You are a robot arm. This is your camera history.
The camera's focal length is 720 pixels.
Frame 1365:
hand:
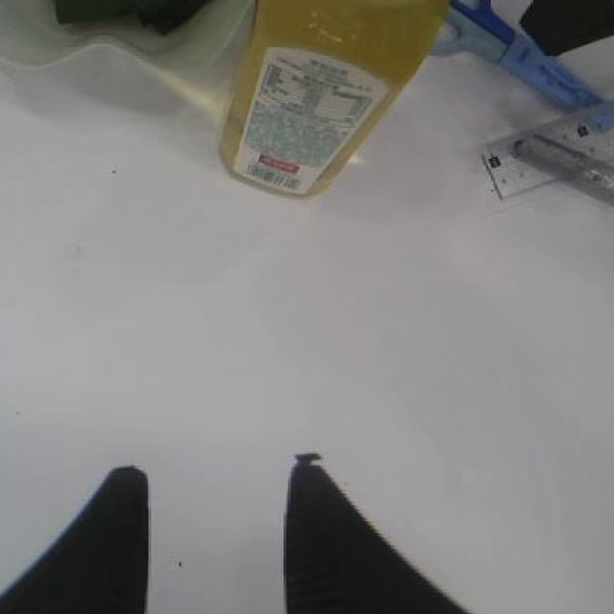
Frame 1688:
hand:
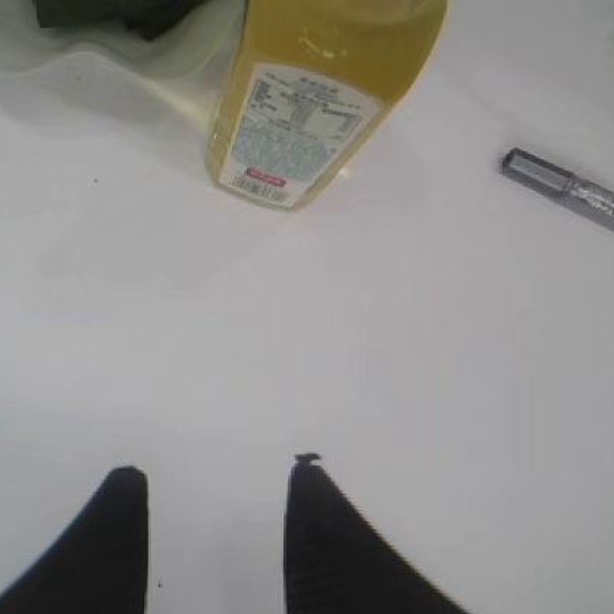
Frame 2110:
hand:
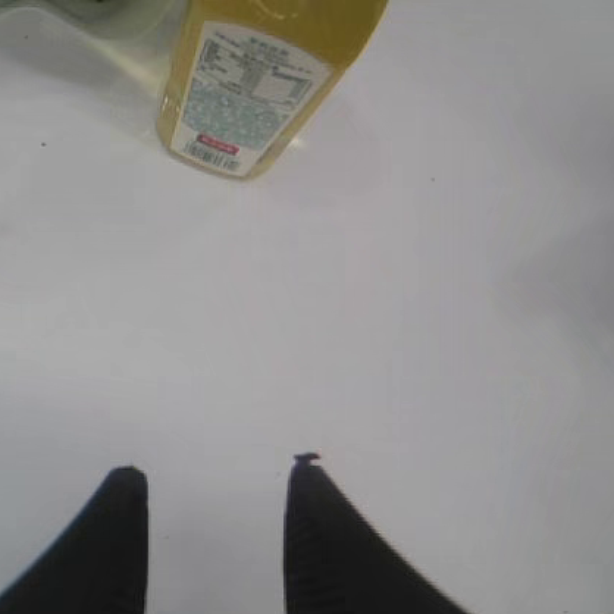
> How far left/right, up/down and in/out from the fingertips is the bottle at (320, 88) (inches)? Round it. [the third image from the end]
Right 1 inch, up 2 inches, forward 6 inches.
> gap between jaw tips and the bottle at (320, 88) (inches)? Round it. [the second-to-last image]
6 inches.
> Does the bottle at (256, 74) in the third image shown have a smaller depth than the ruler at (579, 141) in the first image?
Yep.
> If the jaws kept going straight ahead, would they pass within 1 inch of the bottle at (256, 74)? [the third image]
Nope.
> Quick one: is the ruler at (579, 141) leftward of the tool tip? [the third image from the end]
Nope.
